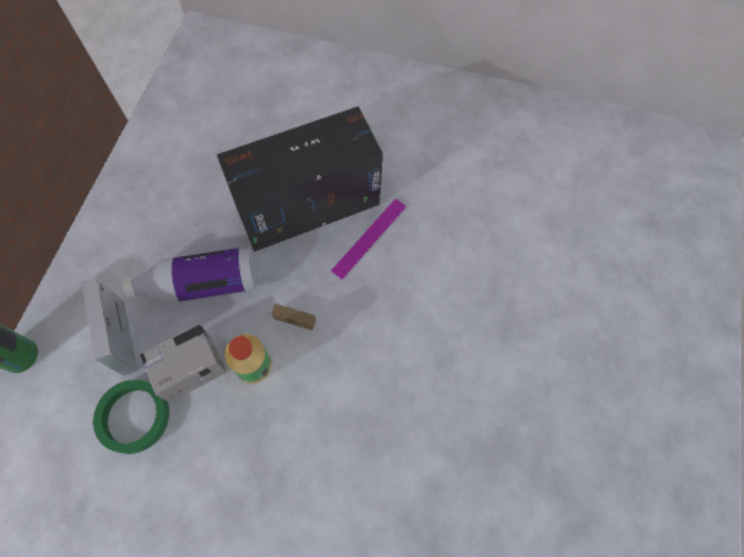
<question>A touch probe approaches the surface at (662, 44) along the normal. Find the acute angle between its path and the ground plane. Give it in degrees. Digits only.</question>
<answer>0</answer>
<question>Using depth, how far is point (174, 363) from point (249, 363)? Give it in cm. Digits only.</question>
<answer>11.0</answer>
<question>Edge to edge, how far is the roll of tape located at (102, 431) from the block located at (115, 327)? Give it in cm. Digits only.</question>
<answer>1.5</answer>
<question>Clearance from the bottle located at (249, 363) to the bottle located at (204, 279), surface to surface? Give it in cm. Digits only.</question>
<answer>8.2</answer>
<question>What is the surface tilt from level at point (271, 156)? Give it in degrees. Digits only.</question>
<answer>0</answer>
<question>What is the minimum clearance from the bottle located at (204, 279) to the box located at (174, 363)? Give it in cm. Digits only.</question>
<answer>5.3</answer>
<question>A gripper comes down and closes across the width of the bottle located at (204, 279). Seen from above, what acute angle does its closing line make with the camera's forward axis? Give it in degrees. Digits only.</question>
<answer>10</answer>
